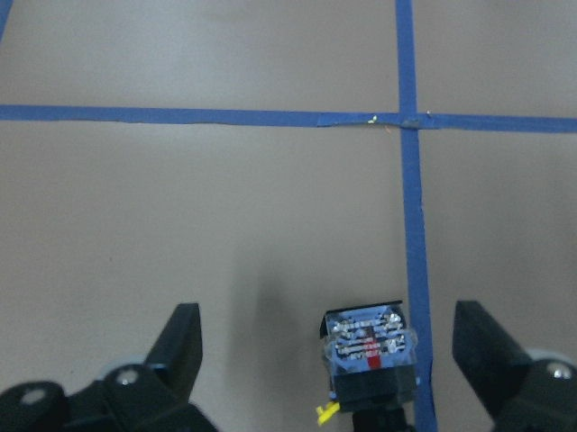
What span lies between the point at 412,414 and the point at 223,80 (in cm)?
19.9

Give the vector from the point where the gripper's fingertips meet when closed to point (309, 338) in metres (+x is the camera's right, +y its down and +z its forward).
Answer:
(-0.005, 0.019, 0.038)

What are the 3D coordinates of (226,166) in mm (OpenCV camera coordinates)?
(-37, -26, 225)

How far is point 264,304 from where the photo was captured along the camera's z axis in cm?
20.2

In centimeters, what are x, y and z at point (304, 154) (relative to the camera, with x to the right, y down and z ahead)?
(0.5, -3.3, 22.8)

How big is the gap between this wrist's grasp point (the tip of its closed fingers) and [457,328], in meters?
0.046

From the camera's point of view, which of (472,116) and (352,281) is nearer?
(352,281)

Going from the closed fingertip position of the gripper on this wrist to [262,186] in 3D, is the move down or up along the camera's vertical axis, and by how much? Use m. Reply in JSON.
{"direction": "up", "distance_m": 0.053}

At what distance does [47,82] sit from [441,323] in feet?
0.821

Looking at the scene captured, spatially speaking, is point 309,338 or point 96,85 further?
point 96,85

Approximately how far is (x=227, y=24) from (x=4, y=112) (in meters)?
0.136

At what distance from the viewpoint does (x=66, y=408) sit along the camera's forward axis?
0.098 m

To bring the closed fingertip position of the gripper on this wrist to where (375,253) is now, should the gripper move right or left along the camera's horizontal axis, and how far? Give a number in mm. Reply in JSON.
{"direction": "right", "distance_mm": 28}

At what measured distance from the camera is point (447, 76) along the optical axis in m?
0.244

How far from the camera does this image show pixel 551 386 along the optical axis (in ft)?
0.311

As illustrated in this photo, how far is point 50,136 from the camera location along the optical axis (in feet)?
0.755

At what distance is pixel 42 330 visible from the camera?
0.197 meters

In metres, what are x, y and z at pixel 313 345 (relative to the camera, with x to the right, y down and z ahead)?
(0.008, 0.061, 0.196)

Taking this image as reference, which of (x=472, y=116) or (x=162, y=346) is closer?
(x=162, y=346)

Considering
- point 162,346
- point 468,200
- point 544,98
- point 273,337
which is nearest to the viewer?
point 162,346

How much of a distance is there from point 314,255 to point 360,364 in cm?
6.1

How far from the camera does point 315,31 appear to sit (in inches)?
10.00

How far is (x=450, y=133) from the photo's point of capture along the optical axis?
23.2 centimetres

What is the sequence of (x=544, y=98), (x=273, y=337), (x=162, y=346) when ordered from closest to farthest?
(x=162, y=346)
(x=273, y=337)
(x=544, y=98)

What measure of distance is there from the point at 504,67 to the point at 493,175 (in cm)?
7.2

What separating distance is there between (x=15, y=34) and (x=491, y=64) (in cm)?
28.4

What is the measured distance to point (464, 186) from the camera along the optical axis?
0.729 feet
